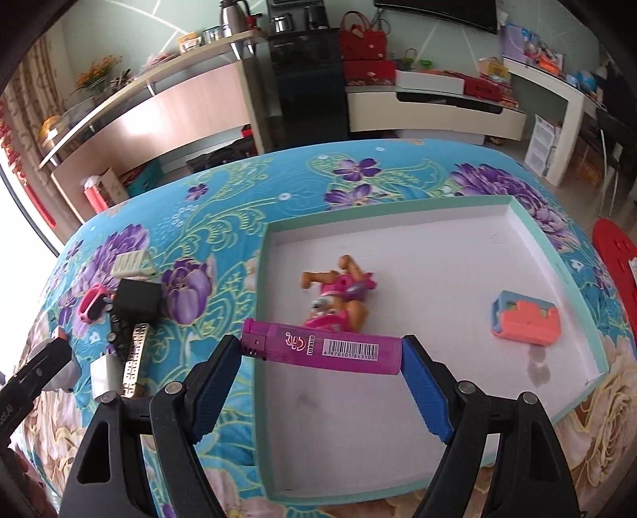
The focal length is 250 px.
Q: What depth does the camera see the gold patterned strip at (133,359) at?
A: Somewhere near 17.6 centimeters.
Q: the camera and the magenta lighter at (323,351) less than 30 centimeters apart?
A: yes
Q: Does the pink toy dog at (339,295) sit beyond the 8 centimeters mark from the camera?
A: yes
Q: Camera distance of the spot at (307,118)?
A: Looks like 104.3 centimeters.
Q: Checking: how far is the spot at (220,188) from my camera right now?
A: Close to 33.3 centimeters.
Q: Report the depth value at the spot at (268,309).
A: It's about 20.0 centimeters away.
